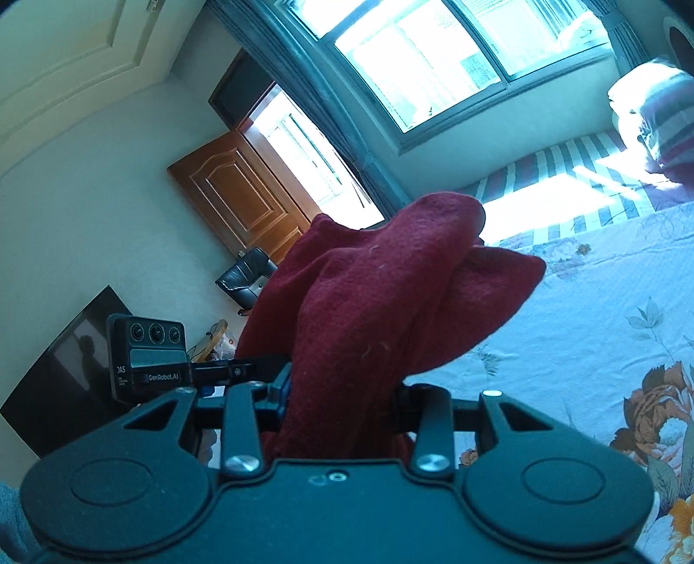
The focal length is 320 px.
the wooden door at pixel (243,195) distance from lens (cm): 247
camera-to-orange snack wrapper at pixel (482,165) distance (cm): no orange snack wrapper visible
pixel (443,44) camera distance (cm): 141
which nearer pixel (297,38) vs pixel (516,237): pixel (516,237)
